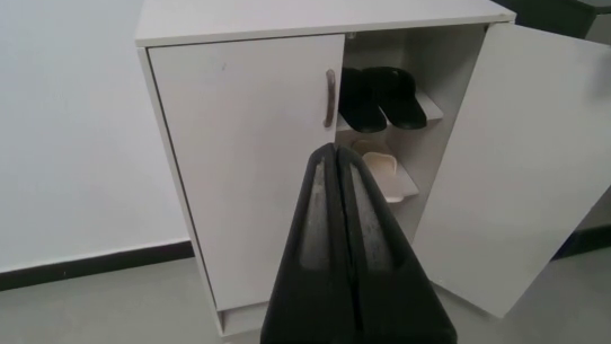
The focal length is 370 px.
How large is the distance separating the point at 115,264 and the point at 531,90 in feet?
3.676

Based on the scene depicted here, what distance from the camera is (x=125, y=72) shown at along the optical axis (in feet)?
2.472

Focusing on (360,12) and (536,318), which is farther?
(536,318)

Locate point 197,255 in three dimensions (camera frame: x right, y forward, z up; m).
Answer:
(-0.204, 0.698, -0.157)

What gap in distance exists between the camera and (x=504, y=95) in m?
0.619

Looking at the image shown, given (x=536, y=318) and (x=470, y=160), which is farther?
(x=536, y=318)

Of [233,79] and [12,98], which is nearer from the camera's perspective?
[233,79]

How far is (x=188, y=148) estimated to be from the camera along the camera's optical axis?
1.791ft

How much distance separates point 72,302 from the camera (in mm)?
1038

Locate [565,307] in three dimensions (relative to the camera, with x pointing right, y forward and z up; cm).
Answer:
(78.9, 111.8, -41.1)

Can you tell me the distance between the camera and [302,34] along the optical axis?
48.3 centimetres

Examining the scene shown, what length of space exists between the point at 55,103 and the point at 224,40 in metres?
0.513

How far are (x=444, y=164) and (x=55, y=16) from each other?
2.565ft

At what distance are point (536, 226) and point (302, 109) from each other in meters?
0.519

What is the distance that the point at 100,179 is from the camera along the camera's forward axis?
2.967 feet

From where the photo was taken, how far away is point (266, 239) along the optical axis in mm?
740

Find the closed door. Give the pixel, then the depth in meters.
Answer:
(244, 157), 0.587 meters

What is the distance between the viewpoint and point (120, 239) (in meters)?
1.046
